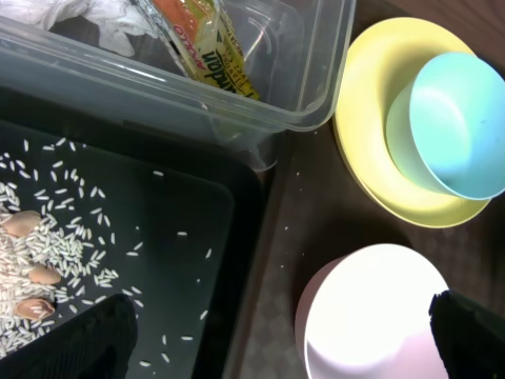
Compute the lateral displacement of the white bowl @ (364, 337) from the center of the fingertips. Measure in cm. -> Right by 6.5 cm
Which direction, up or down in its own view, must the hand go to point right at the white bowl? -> Down
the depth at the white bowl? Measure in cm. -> 26.4 cm
